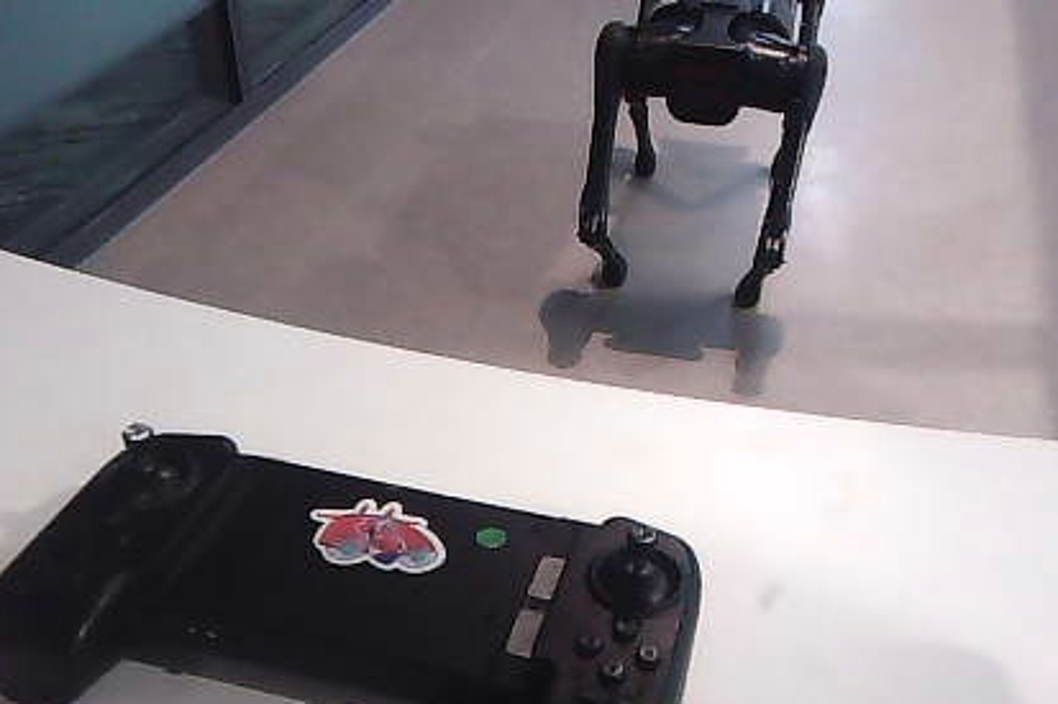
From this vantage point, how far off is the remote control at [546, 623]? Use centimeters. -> 35.5 cm
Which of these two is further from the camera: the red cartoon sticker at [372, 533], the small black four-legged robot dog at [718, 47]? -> the small black four-legged robot dog
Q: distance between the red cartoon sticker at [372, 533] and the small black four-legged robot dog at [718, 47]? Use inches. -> 51.3 in
